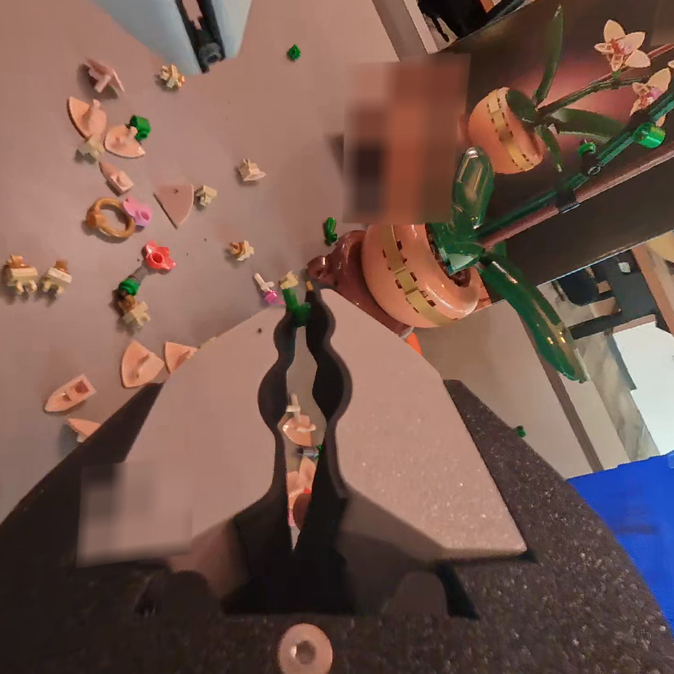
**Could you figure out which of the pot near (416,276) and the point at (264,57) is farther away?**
The point at (264,57).

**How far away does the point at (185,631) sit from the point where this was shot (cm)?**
5 cm.

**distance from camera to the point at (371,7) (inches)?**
22 in.

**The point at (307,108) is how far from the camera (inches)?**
14 in.

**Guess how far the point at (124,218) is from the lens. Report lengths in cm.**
20 cm.

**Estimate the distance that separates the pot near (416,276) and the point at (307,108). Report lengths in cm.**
19 cm.

